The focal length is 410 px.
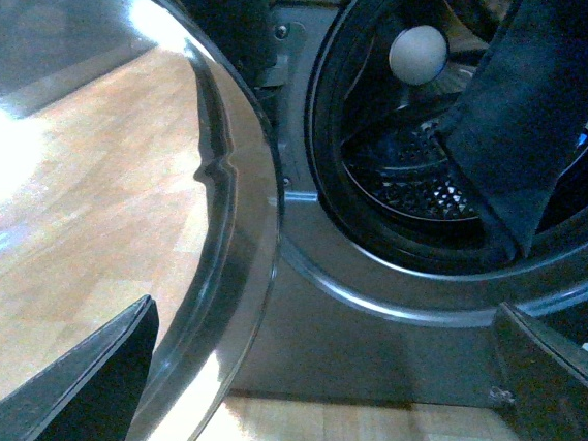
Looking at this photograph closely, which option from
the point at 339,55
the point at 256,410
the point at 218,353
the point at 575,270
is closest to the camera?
the point at 218,353

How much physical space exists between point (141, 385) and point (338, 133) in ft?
1.19

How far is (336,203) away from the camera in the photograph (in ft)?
1.51

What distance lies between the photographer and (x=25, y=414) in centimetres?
6.0

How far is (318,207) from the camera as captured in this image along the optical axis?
1.497 feet

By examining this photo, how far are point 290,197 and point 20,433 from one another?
1.306ft

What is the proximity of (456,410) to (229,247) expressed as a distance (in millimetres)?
538

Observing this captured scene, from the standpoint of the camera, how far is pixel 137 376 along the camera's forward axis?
8.7cm

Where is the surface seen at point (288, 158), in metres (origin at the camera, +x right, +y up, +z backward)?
(-0.005, 0.063, -0.427)

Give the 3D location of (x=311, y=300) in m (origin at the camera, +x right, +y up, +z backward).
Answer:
(0.022, -0.102, -0.525)

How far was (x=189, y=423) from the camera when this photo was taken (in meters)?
0.25

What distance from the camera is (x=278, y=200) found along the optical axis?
251mm

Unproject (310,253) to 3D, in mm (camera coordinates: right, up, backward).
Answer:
(19, -39, -486)

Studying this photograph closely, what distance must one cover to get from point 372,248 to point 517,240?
158 mm

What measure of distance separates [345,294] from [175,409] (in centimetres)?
28.7

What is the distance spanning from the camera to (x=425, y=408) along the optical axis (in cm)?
64.6

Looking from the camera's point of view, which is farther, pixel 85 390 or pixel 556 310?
pixel 556 310

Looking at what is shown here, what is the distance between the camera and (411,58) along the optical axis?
30.23 inches

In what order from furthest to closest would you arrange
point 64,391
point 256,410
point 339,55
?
point 256,410 > point 339,55 > point 64,391

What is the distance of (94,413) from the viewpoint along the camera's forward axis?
0.232 feet

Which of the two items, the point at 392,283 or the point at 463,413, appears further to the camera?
the point at 463,413

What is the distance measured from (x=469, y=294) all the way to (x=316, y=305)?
0.630 ft

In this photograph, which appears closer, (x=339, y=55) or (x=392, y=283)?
(x=339, y=55)
